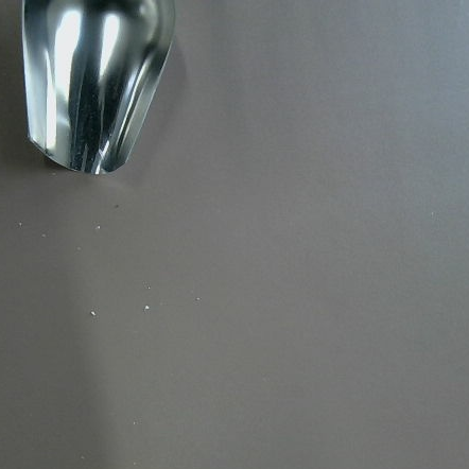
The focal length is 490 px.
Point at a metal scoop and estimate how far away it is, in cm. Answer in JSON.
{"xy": [94, 53], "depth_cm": 31.9}
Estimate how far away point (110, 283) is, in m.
0.356
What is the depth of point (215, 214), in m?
0.355
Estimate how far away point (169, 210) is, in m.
0.354
